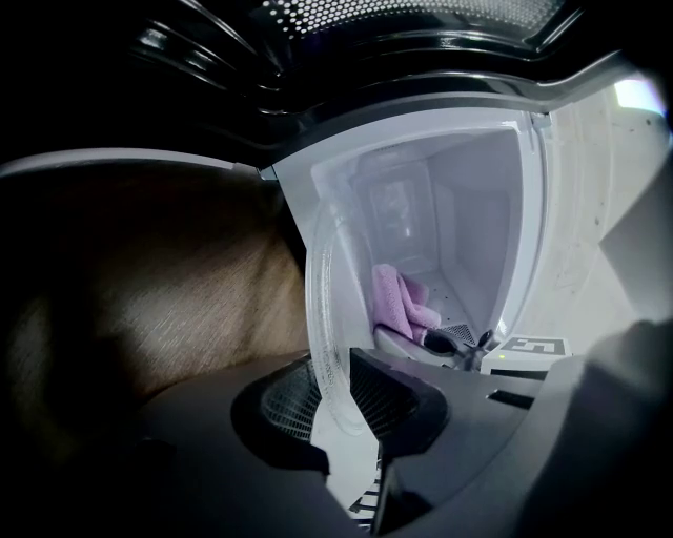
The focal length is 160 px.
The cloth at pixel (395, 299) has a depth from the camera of 6.4 inches.
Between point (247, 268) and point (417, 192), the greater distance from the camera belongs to point (417, 192).
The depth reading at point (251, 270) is 4.2 inches.
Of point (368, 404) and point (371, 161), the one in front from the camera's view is point (368, 404).
